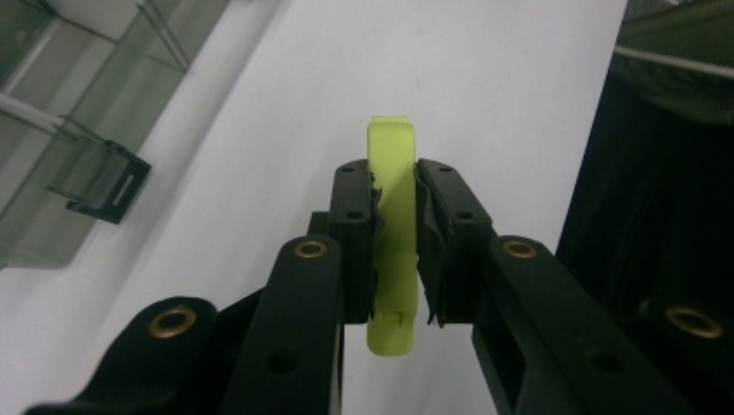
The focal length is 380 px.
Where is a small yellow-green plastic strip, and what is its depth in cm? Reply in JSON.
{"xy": [390, 134], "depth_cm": 9.5}
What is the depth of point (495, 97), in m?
0.18
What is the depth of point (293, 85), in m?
0.17
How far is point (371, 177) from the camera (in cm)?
9.5
